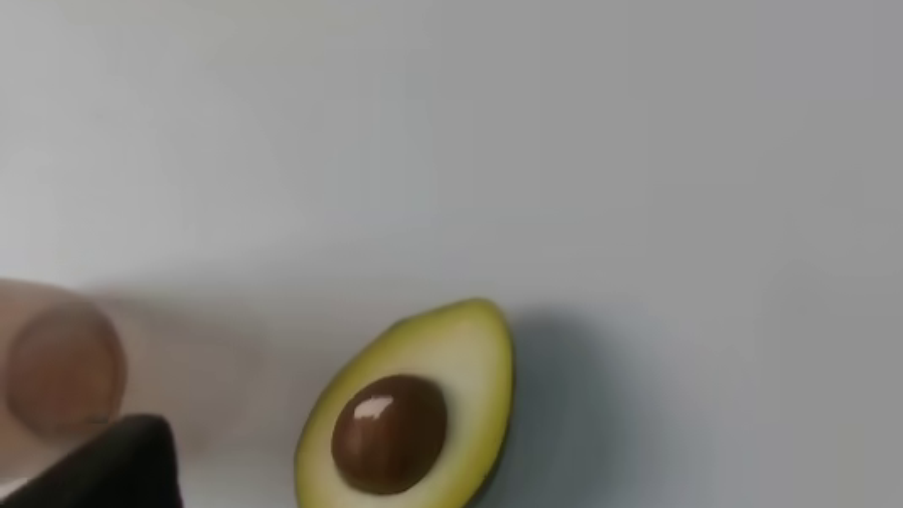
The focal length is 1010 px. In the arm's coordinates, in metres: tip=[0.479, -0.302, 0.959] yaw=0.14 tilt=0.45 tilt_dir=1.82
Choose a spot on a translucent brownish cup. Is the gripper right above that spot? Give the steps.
Translucent brownish cup: pixel (58, 367)
Going straight down, the gripper lands at: (583, 311)
Offset right in the picture ≈ -0.155 m
Offset up in the picture ≈ -0.012 m
Picture right, in the arm's axes = (cos(yaw), sin(yaw)) = (cos(0.14), sin(0.14)) = (0.990, 0.140)
Picture up, in the arm's axes = (-sin(yaw), cos(yaw)) = (-0.140, 0.990)
Move = offset right × picture right + offset up × picture up = -0.155 × (0.990, 0.140) + (-0.012) × (-0.140, 0.990) = (-0.152, -0.034) m
Target = tip + move = (0.479, -0.302) + (-0.152, -0.034) = (0.327, -0.336) m
Distance to move = √((-0.152)² + (-0.034)²) = 0.156 m
Lined up (within 0.02 m)? 0.156 ≥ 0.02, so no
